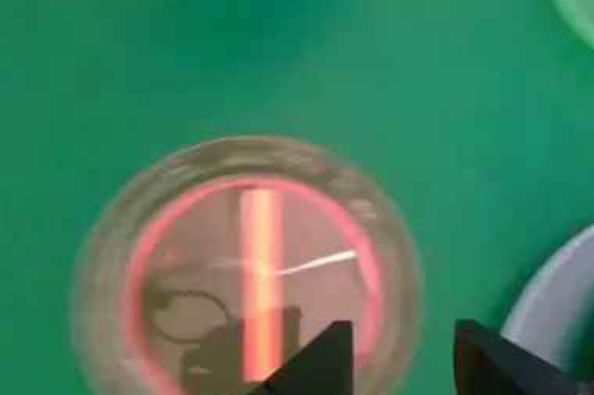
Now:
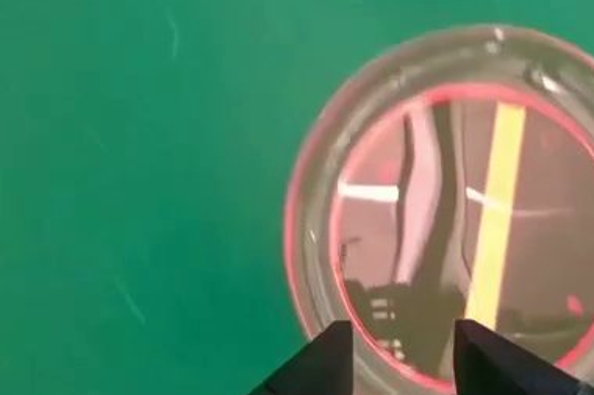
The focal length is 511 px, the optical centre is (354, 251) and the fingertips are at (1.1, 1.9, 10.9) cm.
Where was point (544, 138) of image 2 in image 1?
[301, 213]
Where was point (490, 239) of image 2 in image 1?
[263, 299]
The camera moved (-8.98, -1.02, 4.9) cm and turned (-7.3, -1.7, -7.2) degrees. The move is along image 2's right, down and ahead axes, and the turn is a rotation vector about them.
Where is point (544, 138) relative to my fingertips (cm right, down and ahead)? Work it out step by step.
Same point in image 1: (301, 213)
Lens distortion: small
With the camera's turn undone = (301, 213) rotated by (7.3, 1.7, 7.2) degrees = (325, 141)
Parallax in x = 325 - 544 = -219 px
Pixels from centre = 325 - 354 = -29 px
Depth = (focal length × move right - pixels from centre × move ahead) / parallax = (511 × (-8.98) - (-29) × 4.9) / (-219) = (-4588.78 - (-142.1)) / (-219) = -4446.68 / (-219) = 20.3 cm
Right of the camera = (x - centre x) × depth / focal length = (544 - 354) × 20.3 / 511 = 7.5 cm
Down from the camera = (y - centre y) × depth / focal length = (138 - 251) × 20.3 / 511 = -4.5 cm
Offset = (right, down, depth) - fingertips = (7.5, -4.5, 20.3) - (1.1, 1.9, 10.9) = (6.4, -6.4, 9.4) cm
Would the fingertips close on that exact spot? no
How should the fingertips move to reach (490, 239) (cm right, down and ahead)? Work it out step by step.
Same point in image 1: (263, 299)
Lens distortion: small
With the camera's turn undone = (263, 299) rotated by (7.3, 1.7, 7.2) degrees = (278, 223)
Parallax in x = 278 - 490 = -212 px
Pixels from centre = 278 - 354 = -76 px
Depth = (focal length × move right - pixels from centre × move ahead) / parallax = (511 × (-8.98) - (-76) × 4.9) / (-212) = (-4588.78 - (-372.4)) / (-212) = -4216.38 / (-212) = 19.9 cm
Right of the camera = (x - centre x) × depth / focal length = (490 - 354) × 19.9 / 511 = 5.3 cm
Down from the camera = (y - centre y) × depth / focal length = (239 - 251) × 19.9 / 511 = -0.5 cm
Offset = (right, down, depth) - fingertips = (5.3, -0.5, 19.9) - (1.1, 1.9, 10.9) = (4.2, -2.4, 9.0) cm
Would the fingertips close on that exact spot? no
